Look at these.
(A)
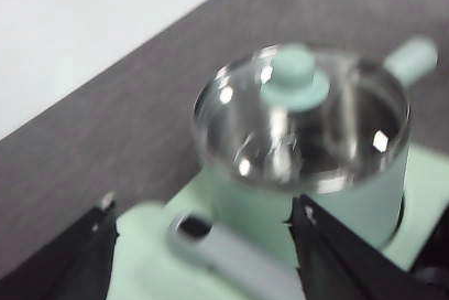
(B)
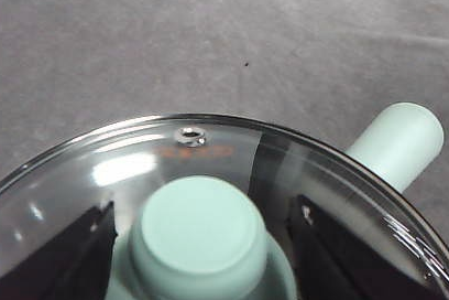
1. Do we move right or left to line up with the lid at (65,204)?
left
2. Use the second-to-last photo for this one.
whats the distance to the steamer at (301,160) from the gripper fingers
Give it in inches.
12.5 inches
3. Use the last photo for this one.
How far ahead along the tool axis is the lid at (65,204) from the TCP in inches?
1.9 inches
